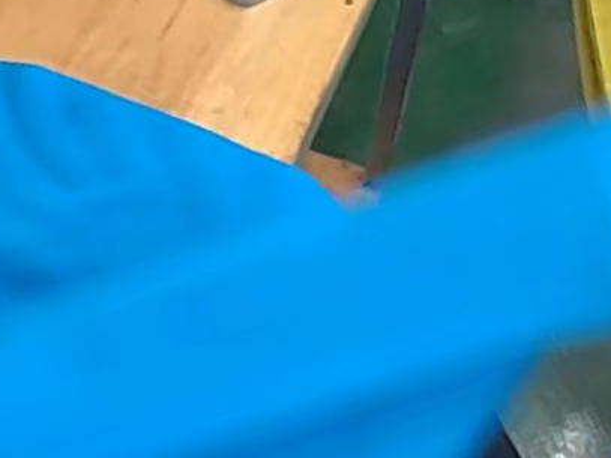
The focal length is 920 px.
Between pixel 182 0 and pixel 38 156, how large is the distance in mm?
196

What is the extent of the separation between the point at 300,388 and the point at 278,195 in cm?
10.2

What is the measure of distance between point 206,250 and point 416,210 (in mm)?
107

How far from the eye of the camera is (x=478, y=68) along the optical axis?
1.764 metres

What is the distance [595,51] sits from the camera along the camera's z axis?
783 mm

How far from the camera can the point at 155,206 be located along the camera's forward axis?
474 millimetres

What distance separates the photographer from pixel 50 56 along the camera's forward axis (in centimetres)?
59.1

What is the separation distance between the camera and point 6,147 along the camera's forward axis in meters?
0.478

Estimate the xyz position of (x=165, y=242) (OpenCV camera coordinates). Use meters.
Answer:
(-0.073, 0.007, 0.465)

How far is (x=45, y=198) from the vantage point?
469mm

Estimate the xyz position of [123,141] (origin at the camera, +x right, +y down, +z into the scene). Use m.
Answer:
(-0.100, -0.047, 0.488)

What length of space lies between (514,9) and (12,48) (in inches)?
49.84

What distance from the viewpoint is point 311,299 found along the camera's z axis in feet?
1.442

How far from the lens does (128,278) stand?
1.494 feet

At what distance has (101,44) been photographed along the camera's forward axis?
1.971 ft

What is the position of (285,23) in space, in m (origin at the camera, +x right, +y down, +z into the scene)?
(-0.016, -0.137, 0.616)
